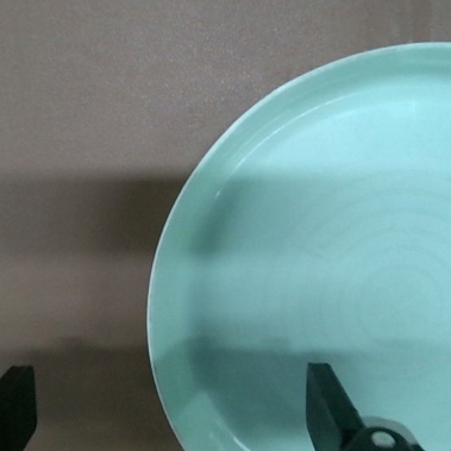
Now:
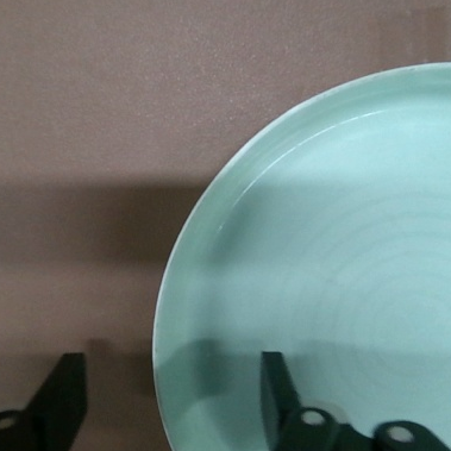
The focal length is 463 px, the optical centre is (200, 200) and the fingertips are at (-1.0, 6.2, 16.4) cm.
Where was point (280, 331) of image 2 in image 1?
[270, 319]
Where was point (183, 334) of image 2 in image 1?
[178, 325]
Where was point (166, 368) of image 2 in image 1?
[164, 360]
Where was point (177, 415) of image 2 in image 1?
[180, 407]
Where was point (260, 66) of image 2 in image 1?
[249, 47]
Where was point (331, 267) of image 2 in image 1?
[317, 250]
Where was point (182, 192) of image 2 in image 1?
[175, 172]
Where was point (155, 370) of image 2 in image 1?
[153, 361]
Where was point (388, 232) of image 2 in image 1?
[374, 214]
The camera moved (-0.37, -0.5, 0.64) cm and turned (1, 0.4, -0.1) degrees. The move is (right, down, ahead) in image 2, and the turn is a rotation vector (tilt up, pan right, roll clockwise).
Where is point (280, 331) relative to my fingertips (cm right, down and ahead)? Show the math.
Match in image 1: (270, 319)
Lens distortion: small
Without the rotation = (270, 319) rotated by (-1, -0.4, 0.1) degrees = (267, 328)
Disparity in x = 267 - 280 = -13 px
Pixels from centre = 267 - 200 = 67 px
Depth = (focal length * move right - pixels from centre * move ahead) / disparity = (463 * (-0.37) - 67 * 0.64) / (-13) = (-171.31 - 42.88) / (-13) = -214.19 / (-13) = 16.5 cm
Right of the camera = (x - centre x) * depth / focal length = (280 - 200) * 16.5 / 463 = 2.9 cm
Down from the camera = (y - centre y) * depth / focal length = (331 - 200) * 16.5 / 463 = 4.7 cm
Offset = (right, down, depth) - fingertips = (2.9, 4.7, 16.5) - (-1.0, 6.2, 16.4) = (3.9, -1.5, 0.1) cm
Between the fingers? maybe
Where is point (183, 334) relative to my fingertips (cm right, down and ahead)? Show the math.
Match in image 1: (178, 325)
Lens distortion: small
Without the rotation = (178, 325) rotated by (-1, -0.4, 0.1) degrees = (174, 334)
Disparity in x = 174 - 183 = -9 px, too small to triangulate
Depth by eye ≈ 15.6 cm
Right of the camera = (x - centre x) * depth / focal length = (183 - 200) * 15.6 / 463 = -0.6 cm
Down from the camera = (y - centre y) * depth / focal length = (334 - 200) * 15.6 / 463 = 4.5 cm
Offset = (right, down, depth) - fingertips = (-0.6, 4.5, 15.6) - (-1.0, 6.2, 16.4) = (0.4, -1.7, -0.8) cm
Between the fingers? maybe
